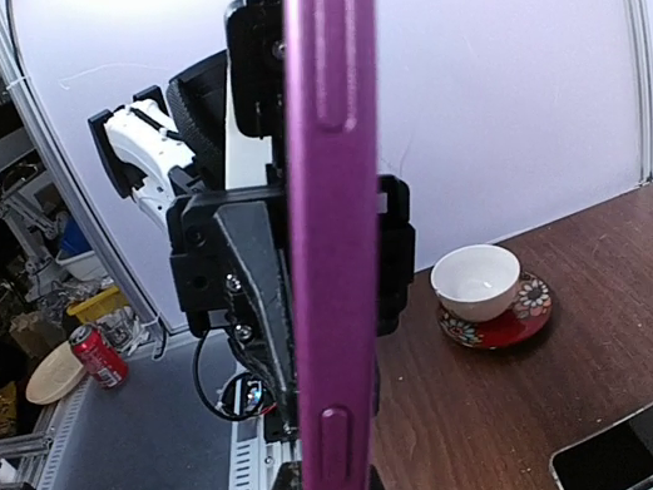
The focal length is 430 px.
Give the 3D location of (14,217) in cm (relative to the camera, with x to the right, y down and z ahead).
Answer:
(-94.5, -9.1, 104.9)

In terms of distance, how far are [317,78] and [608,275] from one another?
622mm

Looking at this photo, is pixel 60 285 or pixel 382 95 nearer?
pixel 382 95

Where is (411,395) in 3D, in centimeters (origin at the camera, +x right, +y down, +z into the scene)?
(10.2, 17.9, 48.1)

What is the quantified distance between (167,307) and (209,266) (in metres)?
0.625

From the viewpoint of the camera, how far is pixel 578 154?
68.5 cm

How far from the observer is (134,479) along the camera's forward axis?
482 mm

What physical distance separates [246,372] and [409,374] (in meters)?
0.239

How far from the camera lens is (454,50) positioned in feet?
1.918

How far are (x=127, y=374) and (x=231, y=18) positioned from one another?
0.727 metres

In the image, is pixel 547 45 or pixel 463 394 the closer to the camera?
pixel 463 394

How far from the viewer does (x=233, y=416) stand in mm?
530

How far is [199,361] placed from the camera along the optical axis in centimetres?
66.4

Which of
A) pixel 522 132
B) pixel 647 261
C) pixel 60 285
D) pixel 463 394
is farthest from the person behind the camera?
pixel 60 285

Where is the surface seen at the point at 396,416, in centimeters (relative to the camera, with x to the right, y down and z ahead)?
(8.2, 19.9, 46.3)

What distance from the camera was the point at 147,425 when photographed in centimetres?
56.9

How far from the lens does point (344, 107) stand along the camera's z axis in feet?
0.153

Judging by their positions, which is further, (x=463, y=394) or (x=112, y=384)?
(x=112, y=384)

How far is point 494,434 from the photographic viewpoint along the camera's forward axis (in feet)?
1.298

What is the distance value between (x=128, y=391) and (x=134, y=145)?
1.561 feet

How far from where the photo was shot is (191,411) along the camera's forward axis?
56.9cm

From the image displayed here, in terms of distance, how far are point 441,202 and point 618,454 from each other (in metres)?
0.486

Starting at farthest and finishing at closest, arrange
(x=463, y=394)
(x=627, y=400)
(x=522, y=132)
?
(x=522, y=132) → (x=463, y=394) → (x=627, y=400)
